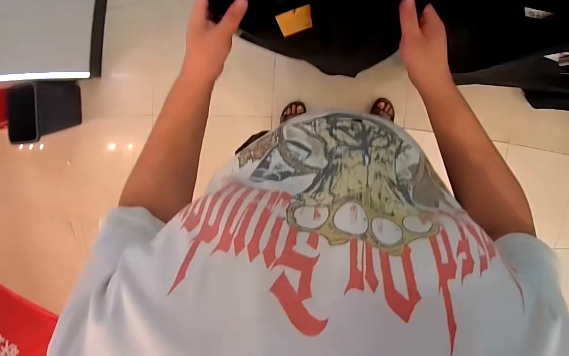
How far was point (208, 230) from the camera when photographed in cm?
21.4

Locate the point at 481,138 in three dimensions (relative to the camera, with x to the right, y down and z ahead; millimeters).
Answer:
(237, -50, 322)

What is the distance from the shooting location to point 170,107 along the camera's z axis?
37.7cm

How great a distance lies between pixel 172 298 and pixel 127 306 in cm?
3.4

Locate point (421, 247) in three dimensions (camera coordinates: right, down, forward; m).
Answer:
(0.095, 0.048, 0.199)

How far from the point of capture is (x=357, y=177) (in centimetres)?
25.4

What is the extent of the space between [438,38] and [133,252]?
399 millimetres

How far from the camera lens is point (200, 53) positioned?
14.62 inches

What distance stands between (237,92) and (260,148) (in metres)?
1.116

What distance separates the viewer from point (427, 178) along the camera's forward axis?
0.323 m

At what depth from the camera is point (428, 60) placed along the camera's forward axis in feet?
1.085

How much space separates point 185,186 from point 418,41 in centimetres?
35.5

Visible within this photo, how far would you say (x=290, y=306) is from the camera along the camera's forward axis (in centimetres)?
15.6

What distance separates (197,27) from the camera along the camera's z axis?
0.365 metres

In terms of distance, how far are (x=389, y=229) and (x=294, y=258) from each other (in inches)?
3.11

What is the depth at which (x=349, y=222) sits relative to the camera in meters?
0.212

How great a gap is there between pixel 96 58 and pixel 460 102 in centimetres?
171.8

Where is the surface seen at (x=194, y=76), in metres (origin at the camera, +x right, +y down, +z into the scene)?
(-0.117, -0.131, 0.380)
